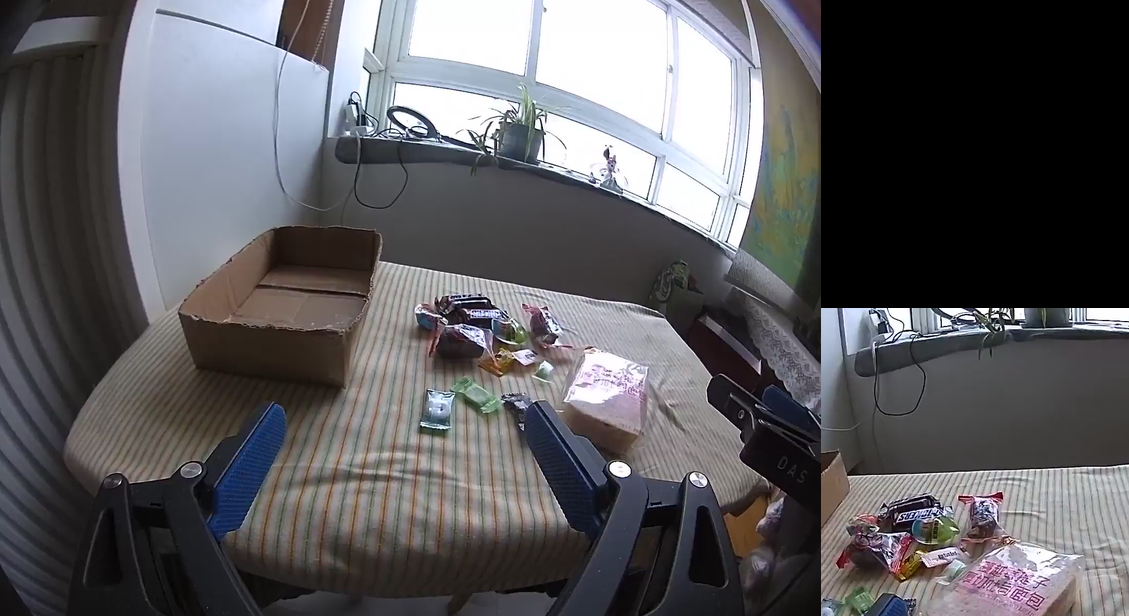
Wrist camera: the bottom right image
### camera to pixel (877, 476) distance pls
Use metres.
Roughly 0.548 m from the viewpoint.

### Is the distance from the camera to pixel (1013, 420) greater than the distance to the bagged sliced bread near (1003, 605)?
yes

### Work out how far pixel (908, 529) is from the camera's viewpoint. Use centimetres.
Somewhere near 37.6 cm.

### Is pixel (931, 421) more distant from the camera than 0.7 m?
yes

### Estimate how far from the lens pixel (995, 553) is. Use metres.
Close to 0.275 m.

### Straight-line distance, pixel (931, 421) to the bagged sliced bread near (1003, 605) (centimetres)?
Around 73.9 cm.

